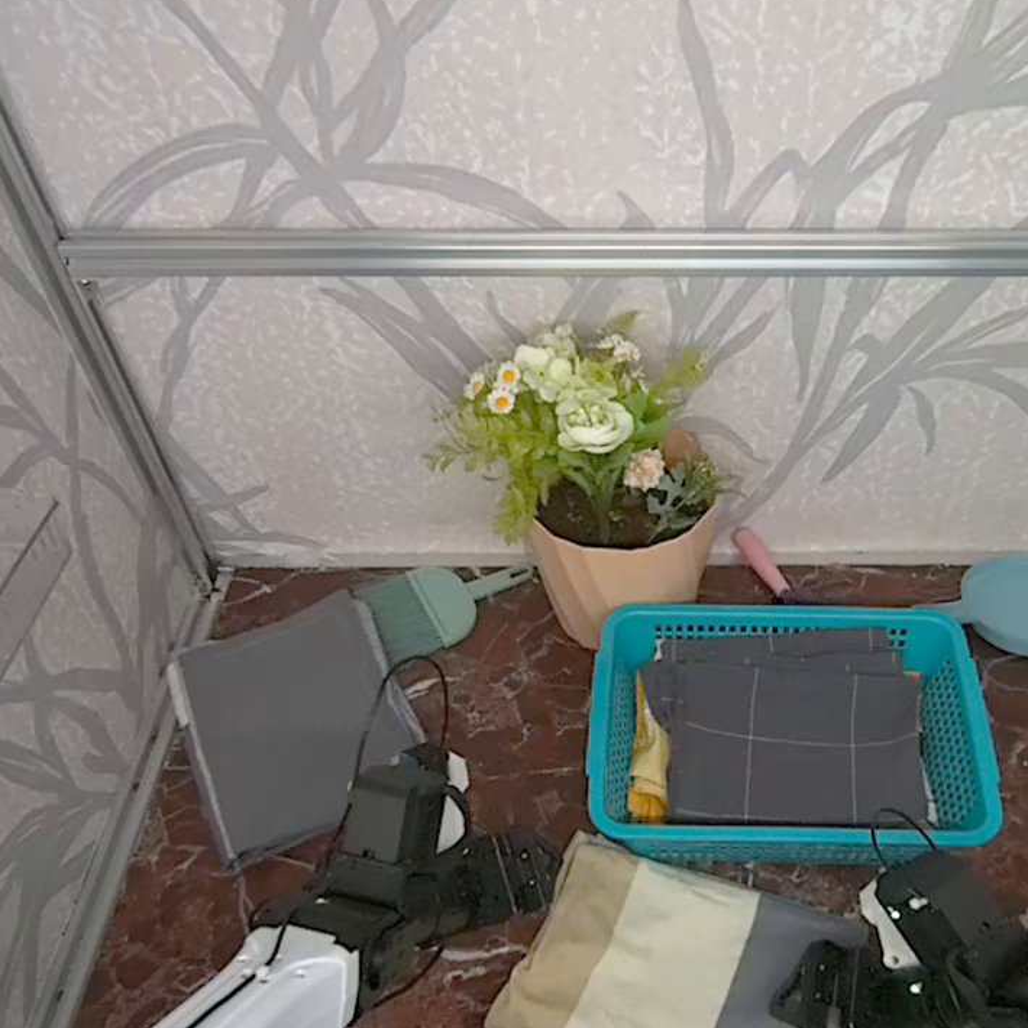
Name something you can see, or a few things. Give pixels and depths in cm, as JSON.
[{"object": "plain grey folded pillowcase", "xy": [307, 688], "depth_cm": 110.3}]
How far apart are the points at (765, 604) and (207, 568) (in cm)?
65.1
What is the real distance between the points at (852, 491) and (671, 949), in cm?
56.7
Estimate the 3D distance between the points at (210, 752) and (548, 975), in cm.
42.2
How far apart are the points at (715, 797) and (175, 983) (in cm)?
49.7
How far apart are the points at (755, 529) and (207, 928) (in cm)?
70.9
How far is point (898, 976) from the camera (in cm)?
78.7
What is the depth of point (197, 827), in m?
1.020
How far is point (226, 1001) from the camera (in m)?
0.540
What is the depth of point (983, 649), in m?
1.149
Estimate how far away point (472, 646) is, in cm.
116.6
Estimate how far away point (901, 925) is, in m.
0.711
